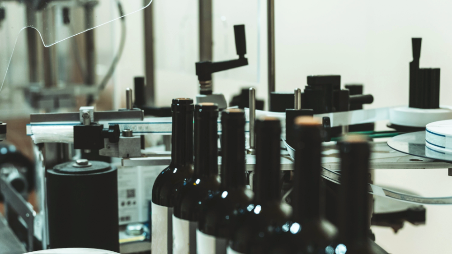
What is the depth value of the black rubber roller near (83, 205)? Give it in cm.
Answer: About 102.7 cm.
Camera-to-pixel (11, 39) range? Give it in cm.
Answer: About 88.4 cm.
In terms of depth, which comes first from the camera: pixel (56, 130) or pixel (228, 205)?
Answer: Pixel (228, 205).
At what distance from the camera does the black machine lever near (222, 65) appear? Give it in cm.
Answer: About 110.7 cm.
How far from the camera would you say the metal pipe near (252, 121) is? Give it in cm.
Answer: About 96.7 cm.
